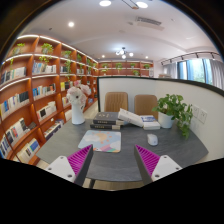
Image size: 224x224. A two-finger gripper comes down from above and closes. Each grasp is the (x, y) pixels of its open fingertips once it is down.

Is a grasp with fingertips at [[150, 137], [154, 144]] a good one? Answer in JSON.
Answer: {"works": false, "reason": "too_narrow"}

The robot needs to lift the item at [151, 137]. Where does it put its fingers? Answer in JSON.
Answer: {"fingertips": [[147, 142], [158, 140]]}

